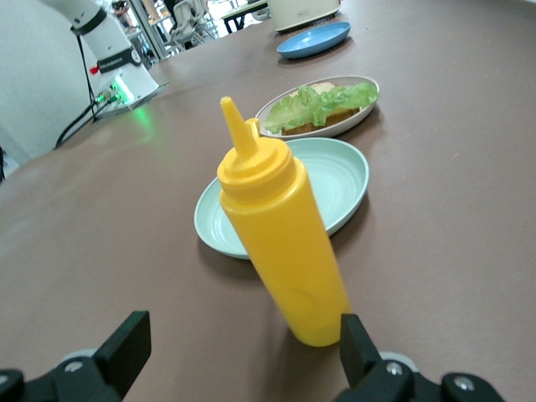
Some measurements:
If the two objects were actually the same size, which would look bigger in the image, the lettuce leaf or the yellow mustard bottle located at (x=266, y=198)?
The yellow mustard bottle
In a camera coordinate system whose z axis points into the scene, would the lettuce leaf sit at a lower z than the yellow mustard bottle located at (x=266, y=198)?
No
